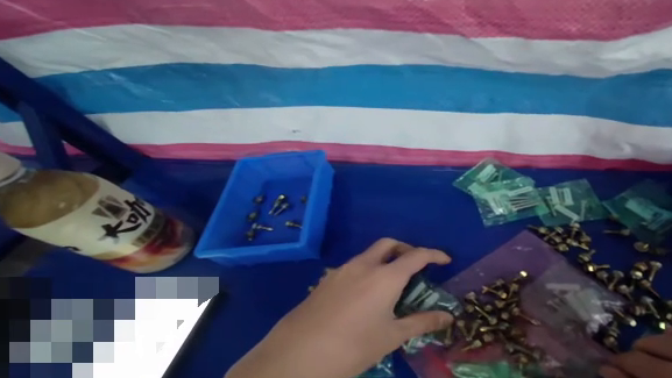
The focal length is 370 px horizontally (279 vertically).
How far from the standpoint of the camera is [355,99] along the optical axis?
1.247 ft

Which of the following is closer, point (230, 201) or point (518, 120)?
point (518, 120)

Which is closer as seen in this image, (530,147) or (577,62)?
(577,62)

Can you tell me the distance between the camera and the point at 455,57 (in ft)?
0.869

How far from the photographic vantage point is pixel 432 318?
0.270 m

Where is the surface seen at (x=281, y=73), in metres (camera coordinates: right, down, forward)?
(-0.054, -0.156, 0.381)

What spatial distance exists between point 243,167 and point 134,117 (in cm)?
20.4

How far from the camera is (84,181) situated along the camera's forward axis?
332mm

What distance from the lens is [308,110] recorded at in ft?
1.396

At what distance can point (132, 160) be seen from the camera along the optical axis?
22.14 inches

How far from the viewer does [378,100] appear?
0.369 metres

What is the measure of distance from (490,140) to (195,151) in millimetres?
379

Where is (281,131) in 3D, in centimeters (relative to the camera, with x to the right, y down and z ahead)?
(-6.3, -9.4, 46.1)

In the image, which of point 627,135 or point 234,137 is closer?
point 627,135

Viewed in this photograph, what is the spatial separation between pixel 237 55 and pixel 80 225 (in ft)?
0.749

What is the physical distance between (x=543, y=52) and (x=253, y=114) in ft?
1.097

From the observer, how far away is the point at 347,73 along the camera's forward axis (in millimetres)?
347

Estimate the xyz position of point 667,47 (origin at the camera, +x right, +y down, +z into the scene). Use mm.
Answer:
(213, -121, 189)

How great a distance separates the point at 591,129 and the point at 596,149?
0.034 m

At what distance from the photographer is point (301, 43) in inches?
12.36

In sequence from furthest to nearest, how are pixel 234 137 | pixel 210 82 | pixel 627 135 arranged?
pixel 234 137 → pixel 210 82 → pixel 627 135

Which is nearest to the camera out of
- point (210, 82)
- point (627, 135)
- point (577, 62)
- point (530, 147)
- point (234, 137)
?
point (577, 62)

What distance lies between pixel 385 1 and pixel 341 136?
0.742ft
